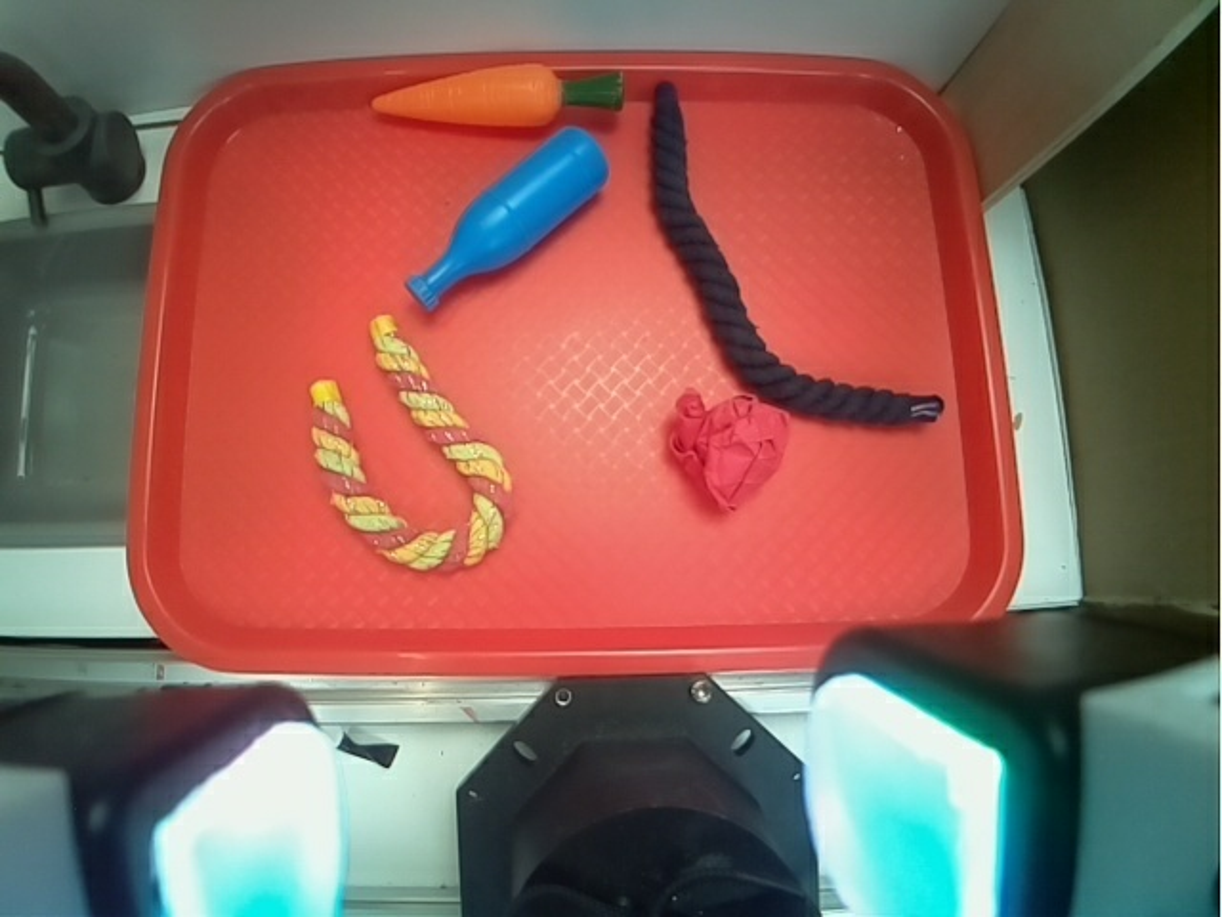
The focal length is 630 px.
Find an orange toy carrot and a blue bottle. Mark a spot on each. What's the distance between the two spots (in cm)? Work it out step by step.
Orange toy carrot: at (493, 94), depth ~ 30.8 cm
Blue bottle: at (510, 216), depth ~ 29.1 cm
Difference across the image ~ 7.1 cm
Depth difference = 30.8 - 29.1 = 1.7 cm
Total distance = sqrt(difference across the image**2 + depth difference**2) = sqrt(7.1**2 + 1.7**2) = 7.3 cm
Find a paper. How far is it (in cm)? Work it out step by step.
Location: (732, 449)
Opposite edges: (684, 394), (769, 480)
Apparent span = sqrt((769 - 684)**2 + (480 - 394)**2) = 121 px
Actual span ~ 5.3 cm
Depth = focal length * actual span / apparent span = 630 * 5.3 / 121 = 27.6 cm
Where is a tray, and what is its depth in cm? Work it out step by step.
Location: (247, 228)
Opposite edges: (142, 365), (1001, 365)
Apparent span = 1001 - 142 = 859 px
Actual span ~ 41.7 cm
Depth = focal length * actual span / apparent span = 630 * 41.7 / 859 = 30.6 cm
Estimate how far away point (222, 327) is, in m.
0.305
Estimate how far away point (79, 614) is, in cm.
29.1
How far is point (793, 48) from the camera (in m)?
0.320
